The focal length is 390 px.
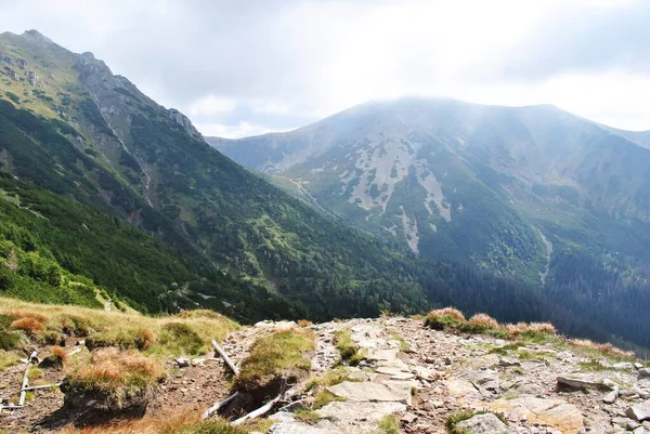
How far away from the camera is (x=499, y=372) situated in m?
13.9

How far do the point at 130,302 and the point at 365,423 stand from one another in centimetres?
6389

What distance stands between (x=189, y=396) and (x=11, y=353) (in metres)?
8.59

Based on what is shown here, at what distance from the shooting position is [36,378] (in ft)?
47.2

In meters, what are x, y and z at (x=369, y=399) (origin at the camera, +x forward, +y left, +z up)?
(11.28, -1.32, -5.36)

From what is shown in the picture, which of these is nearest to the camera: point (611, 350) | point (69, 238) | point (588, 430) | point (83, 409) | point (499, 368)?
point (588, 430)

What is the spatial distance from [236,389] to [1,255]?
4756 centimetres

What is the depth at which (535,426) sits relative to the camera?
366 inches

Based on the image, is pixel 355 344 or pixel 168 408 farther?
pixel 355 344

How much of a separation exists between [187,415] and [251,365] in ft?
9.66

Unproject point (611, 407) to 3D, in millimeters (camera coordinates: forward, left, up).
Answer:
(10227, -7602, -5058)

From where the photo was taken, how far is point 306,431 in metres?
8.96

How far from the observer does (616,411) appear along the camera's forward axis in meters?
9.92

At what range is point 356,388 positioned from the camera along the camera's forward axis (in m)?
12.1

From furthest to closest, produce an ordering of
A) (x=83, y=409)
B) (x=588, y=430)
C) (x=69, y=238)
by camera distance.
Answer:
(x=69, y=238) → (x=83, y=409) → (x=588, y=430)

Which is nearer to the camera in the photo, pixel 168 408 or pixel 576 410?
pixel 576 410

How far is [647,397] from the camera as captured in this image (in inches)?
417

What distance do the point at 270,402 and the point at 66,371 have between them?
915 cm

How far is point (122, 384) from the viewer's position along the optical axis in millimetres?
11922

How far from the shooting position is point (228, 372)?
16.1m

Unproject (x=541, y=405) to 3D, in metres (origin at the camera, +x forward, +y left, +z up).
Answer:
(10.61, -5.95, -5.19)

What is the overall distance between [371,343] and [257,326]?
10818 mm

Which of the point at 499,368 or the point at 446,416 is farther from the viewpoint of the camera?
the point at 499,368
